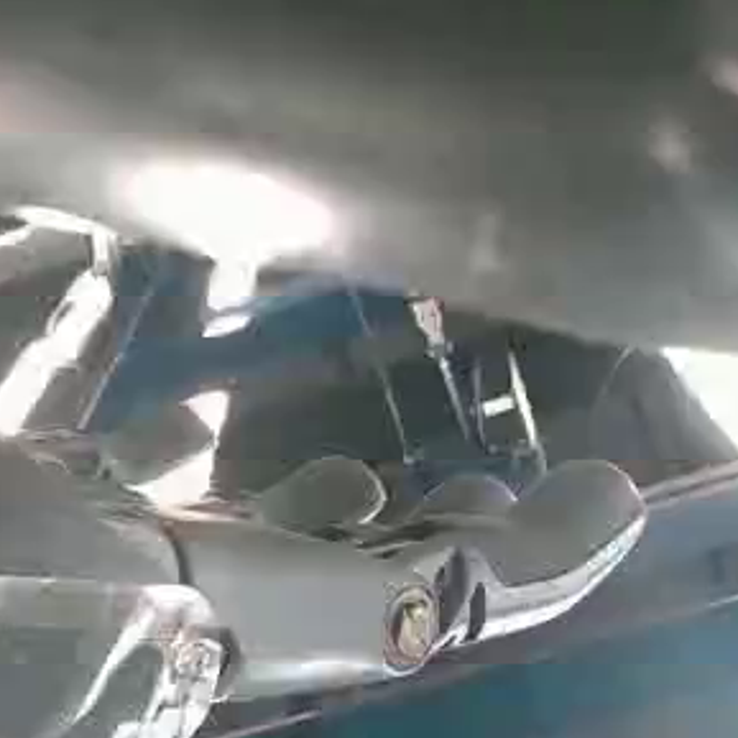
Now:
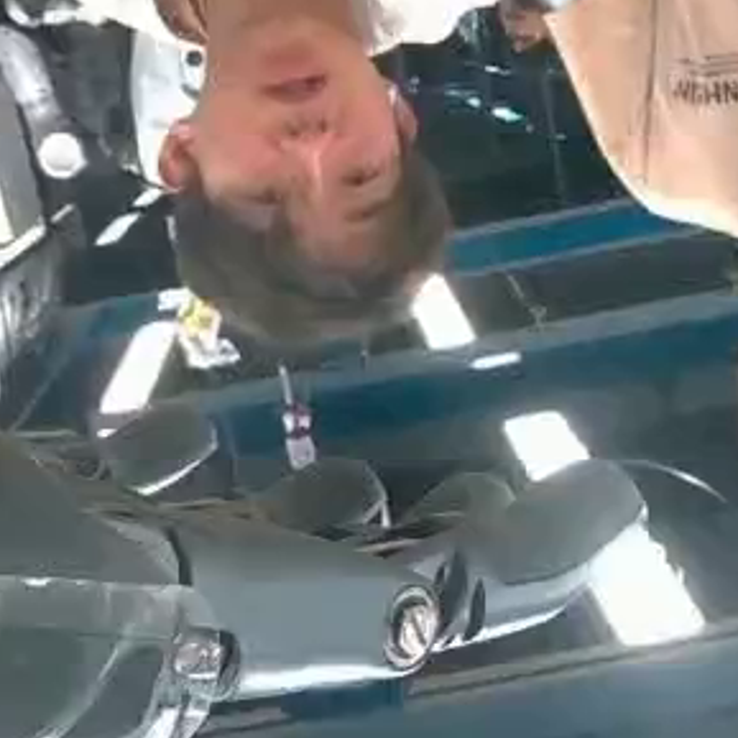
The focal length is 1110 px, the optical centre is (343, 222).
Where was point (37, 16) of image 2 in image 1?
out of view
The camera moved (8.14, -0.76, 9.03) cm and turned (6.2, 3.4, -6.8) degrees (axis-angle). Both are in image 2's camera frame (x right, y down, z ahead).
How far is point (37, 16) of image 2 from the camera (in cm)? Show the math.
Same point in image 1: out of view, so can't triangulate
Estimated depth: about 204.2 cm
